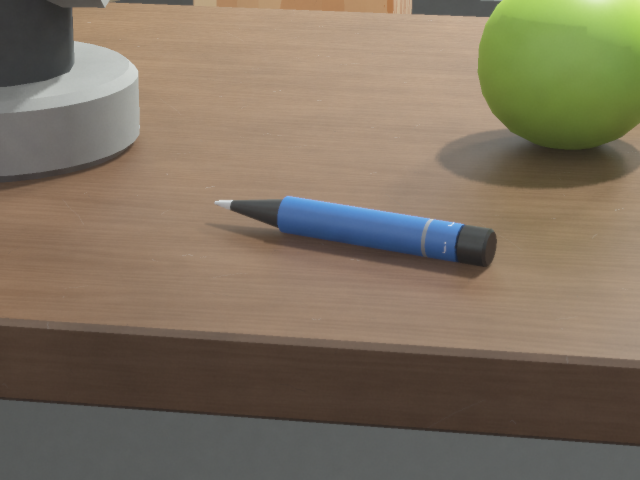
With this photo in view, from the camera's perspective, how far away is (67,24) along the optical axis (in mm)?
690

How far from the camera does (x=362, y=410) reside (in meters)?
0.51

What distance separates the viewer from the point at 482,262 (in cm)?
56.1

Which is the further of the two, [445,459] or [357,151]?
[445,459]

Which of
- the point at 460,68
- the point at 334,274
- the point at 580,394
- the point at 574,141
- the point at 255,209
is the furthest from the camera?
the point at 460,68

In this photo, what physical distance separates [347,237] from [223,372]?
95 millimetres

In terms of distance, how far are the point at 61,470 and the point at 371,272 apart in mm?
1558

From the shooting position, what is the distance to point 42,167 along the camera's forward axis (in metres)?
0.66

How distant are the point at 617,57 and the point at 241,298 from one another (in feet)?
0.75

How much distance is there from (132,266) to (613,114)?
0.779 ft

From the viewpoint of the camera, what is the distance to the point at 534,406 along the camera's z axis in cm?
49.7

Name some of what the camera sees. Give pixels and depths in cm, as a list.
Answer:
- marker (372,228): 57.6 cm

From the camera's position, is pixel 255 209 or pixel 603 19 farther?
pixel 603 19

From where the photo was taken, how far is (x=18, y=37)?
0.67 meters

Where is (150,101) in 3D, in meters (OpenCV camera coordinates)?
(-0.086, -0.070, 0.789)

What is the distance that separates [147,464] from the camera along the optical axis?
206.6 centimetres

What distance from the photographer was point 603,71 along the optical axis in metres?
0.67

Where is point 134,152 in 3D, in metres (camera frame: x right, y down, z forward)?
(-0.084, -0.039, 0.701)
